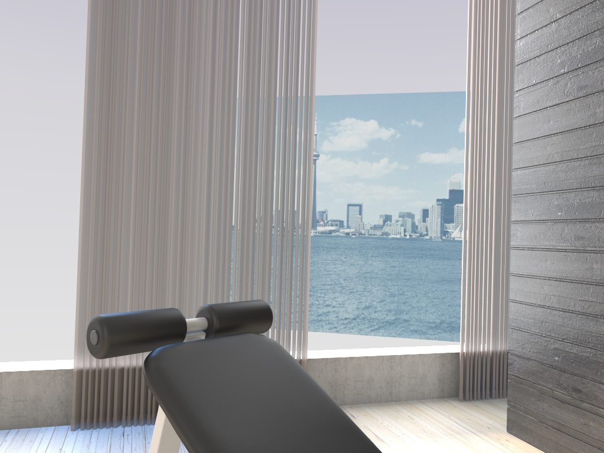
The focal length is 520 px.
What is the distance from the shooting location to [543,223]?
2333 millimetres

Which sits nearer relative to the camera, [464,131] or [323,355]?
[323,355]

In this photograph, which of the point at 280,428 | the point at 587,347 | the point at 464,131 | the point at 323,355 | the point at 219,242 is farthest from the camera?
the point at 464,131

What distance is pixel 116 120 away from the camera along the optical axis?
2449 mm

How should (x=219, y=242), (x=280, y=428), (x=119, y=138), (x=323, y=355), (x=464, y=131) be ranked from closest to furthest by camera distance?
(x=280, y=428)
(x=119, y=138)
(x=219, y=242)
(x=323, y=355)
(x=464, y=131)

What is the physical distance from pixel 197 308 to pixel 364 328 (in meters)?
30.0

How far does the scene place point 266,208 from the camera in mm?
2680

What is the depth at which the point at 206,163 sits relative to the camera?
8.37 feet

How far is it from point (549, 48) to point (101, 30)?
6.71 feet

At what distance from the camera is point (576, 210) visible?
2161 mm

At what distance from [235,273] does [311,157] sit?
2.36 feet

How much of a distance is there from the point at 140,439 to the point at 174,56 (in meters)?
1.77

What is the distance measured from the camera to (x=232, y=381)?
99cm

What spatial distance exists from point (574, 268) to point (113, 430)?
84.0 inches

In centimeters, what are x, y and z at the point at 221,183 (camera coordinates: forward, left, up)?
(261, 40, 22)

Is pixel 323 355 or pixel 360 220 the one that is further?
pixel 360 220

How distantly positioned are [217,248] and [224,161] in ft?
1.41

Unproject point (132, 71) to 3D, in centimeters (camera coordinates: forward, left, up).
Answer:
(247, 80, 73)

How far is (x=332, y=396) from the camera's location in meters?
2.82

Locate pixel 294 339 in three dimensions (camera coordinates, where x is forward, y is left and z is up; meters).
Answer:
(2.67, 0.04, -0.58)

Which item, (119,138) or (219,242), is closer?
(119,138)

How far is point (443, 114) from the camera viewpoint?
31.0 metres

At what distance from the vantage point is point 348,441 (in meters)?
0.98
